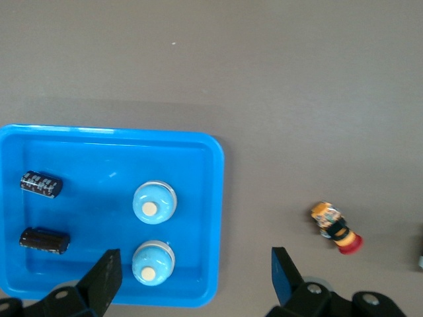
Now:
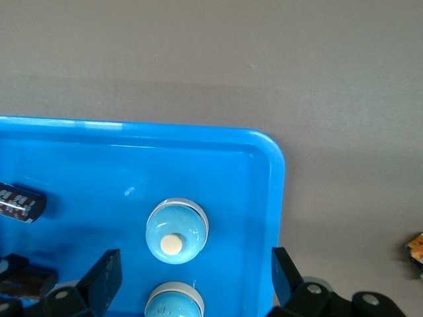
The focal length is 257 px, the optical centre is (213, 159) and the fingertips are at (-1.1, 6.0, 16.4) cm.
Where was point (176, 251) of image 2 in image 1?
[152, 214]
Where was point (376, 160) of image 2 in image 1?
[288, 153]
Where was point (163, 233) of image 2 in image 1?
[144, 202]
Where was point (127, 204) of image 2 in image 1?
[119, 185]
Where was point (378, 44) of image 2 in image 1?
[286, 77]
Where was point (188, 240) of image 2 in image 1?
[160, 207]
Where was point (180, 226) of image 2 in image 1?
[155, 198]
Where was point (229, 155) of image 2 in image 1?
[190, 151]
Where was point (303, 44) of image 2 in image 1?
[237, 76]
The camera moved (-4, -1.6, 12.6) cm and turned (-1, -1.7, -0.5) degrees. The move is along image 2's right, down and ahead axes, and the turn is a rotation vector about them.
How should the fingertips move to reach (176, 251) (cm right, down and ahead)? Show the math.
Match in image 1: (152, 214)
Lens distortion: small
With the camera's turn undone = (152, 214) rotated by (1, 1.7, 0.5) degrees = (160, 208)
Disparity in y = 208 - 251 = -43 px
Pixels from centre = 208 - 159 = 49 px
Depth = (focal length · move down - pixels from centre · move ahead) / disparity = (257 · (-1.6) - 49 · 12.6) / (-43) = (-411.2 - 617.4) / (-43) = -1028.6 / (-43) = 23.9 cm
Right of the camera = (x - centre x) · depth / focal length = (176 - 213) · 23.9 / 257 = -3.4 cm
Down from the camera = (y - centre y) · depth / focal length = (251 - 159) · 23.9 / 257 = 8.6 cm
From the fingertips = (right, down, depth) - fingertips = (-3.4, 8.6, 23.9) - (-1.1, 6.0, 16.4) = (-2.3, 2.6, 7.5) cm
Between the fingers? no
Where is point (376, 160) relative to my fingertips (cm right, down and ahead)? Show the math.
Match in image 1: (288, 153)
Lens distortion: small
With the camera's turn undone = (288, 153) rotated by (1, 1.7, 0.5) degrees = (296, 149)
Disparity in x = 296 - 376 = -80 px
Pixels from centre = 296 - 213 = 83 px
Depth = (focal length · move right - pixels from centre · move ahead) / disparity = (257 · (-4) - 83 · 12.6) / (-80) = (-1028 - 1045.8) / (-80) = -2073.8 / (-80) = 25.9 cm
Right of the camera ≈ 16.6 cm
Down from the camera ≈ 0.1 cm
From the fingertips = (right, down, depth) - fingertips = (16.6, 0.1, 25.9) - (-1.1, 6.0, 16.4) = (17.7, -5.9, 9.5) cm
Between the fingers? no
